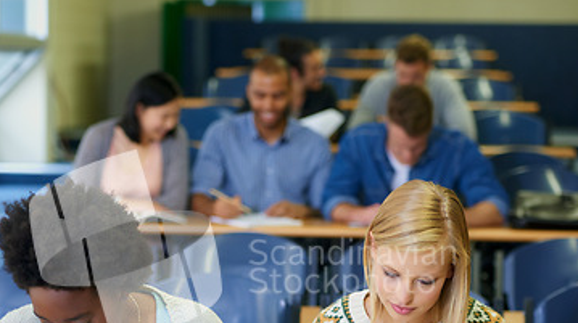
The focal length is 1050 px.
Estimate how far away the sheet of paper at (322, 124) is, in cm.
585.9
